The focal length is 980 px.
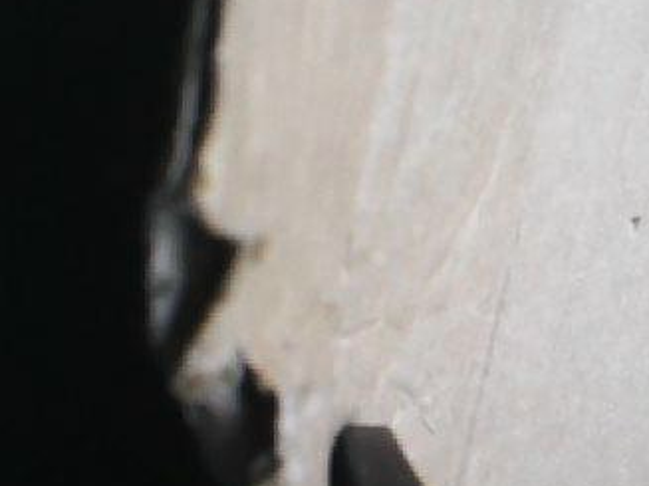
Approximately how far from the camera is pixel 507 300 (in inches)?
6.00

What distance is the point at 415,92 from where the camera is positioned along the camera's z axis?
0.384 feet

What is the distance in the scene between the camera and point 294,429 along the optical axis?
119 millimetres

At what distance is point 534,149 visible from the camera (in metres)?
0.14

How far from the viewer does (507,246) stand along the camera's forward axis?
14.6cm

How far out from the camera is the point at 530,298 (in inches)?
6.20

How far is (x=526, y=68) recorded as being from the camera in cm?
13.3

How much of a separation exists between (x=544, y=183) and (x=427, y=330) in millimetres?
30

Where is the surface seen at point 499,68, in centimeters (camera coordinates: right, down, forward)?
(2.3, -2.3, 12.8)

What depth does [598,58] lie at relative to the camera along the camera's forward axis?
0.480ft

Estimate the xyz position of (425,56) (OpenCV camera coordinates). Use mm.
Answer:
(12, -22, 116)

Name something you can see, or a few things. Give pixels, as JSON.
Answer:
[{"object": "board", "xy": [576, 173]}]
